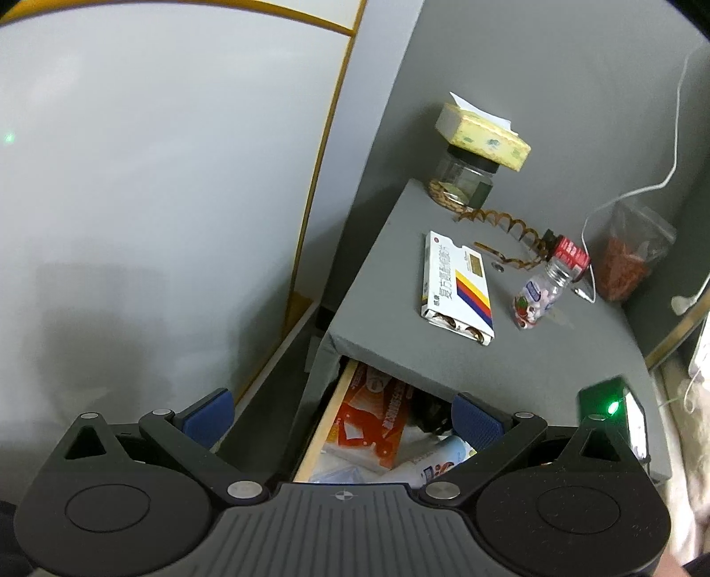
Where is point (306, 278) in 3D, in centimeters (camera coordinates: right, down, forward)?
(-7.0, -7.8, 62.4)

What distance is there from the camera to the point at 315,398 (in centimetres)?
31.0

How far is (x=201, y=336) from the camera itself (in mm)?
349

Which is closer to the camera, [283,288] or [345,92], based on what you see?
[345,92]

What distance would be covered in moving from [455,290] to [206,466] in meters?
0.280

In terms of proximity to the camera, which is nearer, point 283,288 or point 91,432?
point 91,432

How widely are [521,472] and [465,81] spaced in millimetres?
574

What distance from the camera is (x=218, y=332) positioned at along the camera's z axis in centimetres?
38.9

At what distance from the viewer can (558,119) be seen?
393 mm

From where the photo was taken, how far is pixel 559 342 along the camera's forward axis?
32.5 centimetres

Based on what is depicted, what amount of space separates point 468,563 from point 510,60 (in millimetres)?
611

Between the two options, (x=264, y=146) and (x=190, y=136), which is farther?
(x=264, y=146)

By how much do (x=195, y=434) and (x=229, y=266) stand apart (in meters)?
0.265

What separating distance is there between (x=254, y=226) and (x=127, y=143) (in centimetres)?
20.8

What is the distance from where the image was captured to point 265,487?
62mm

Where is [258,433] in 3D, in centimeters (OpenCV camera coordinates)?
(-15.6, 20.8, 56.8)

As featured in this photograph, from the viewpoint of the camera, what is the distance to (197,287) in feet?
0.976

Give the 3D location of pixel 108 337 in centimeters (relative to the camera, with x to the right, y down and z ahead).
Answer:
(-17.7, 1.3, 20.4)

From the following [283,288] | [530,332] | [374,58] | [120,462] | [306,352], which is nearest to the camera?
[120,462]

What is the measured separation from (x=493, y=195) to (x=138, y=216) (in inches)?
21.90

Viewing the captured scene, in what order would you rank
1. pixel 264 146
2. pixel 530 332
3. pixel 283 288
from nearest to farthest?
pixel 264 146 → pixel 530 332 → pixel 283 288

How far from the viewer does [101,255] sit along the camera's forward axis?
168 mm

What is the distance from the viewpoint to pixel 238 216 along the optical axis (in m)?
0.307
